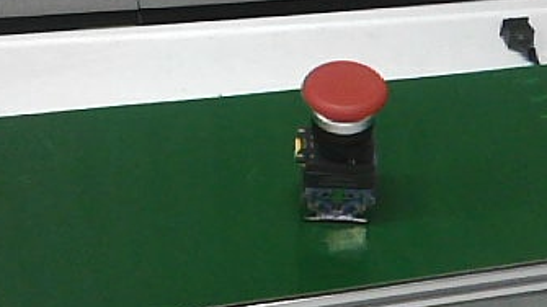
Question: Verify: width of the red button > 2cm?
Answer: Yep.

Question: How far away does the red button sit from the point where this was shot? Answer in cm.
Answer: 35.0cm.

